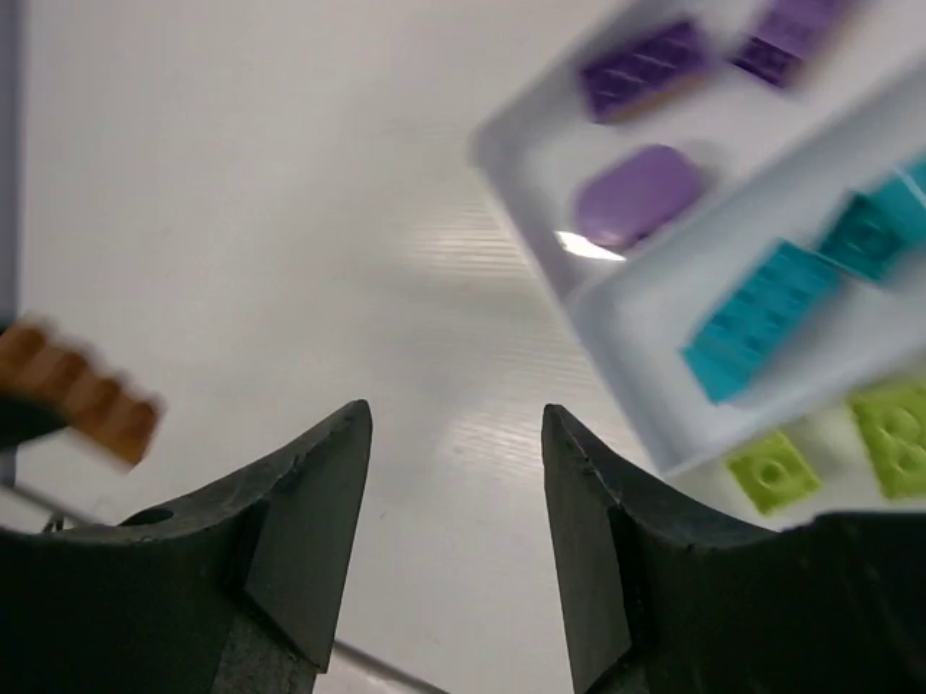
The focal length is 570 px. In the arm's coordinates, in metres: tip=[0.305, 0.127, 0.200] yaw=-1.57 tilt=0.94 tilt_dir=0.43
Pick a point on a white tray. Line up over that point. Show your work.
White tray: at (850, 122)
Going straight down, the gripper lands at: (633, 365)
Error right in the picture ≈ 0.096 m
Error up in the picture ≈ 0.114 m
Picture right, in the arm's axes = (cos(yaw), sin(yaw)) = (cos(-1.57), sin(-1.57)) = (0.001, -1.000)
Picture up, in the arm's axes = (-sin(yaw), cos(yaw)) = (1.000, 0.001)
Move = error right × picture right + error up × picture up = 0.096 × (0.001, -1.000) + 0.114 × (1.000, 0.001) = (0.114, -0.096) m
New position = tip + move = (0.305, 0.127) + (0.114, -0.096) = (0.419, 0.031) m
Length of the move = √(0.114² + (-0.096)²) = 0.149 m
Lined up already (within 0.02 m)? 0.149 ≥ 0.02, so no
